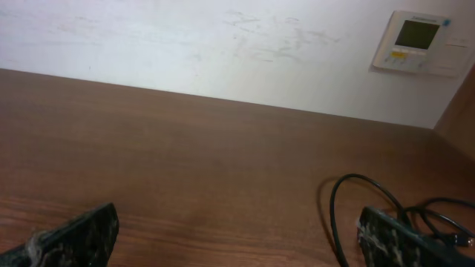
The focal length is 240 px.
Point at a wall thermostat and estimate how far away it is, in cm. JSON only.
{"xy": [414, 37], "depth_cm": 54.9}
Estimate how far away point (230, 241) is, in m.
0.28
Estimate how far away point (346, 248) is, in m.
0.29
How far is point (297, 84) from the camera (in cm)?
61.4
